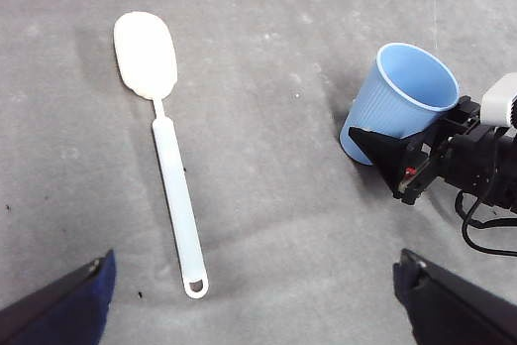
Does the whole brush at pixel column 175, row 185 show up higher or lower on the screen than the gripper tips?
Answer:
Higher
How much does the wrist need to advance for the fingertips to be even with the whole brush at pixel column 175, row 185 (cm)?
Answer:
24.7 cm
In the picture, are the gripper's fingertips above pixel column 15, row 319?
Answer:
Yes
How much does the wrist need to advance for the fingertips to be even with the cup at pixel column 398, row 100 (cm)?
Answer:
26.7 cm
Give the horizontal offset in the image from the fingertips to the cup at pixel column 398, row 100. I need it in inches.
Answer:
Right 4.7 in
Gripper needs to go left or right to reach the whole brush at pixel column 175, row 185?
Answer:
Left
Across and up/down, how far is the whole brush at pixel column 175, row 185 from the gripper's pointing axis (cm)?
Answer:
Left 7.1 cm; down 7.4 cm
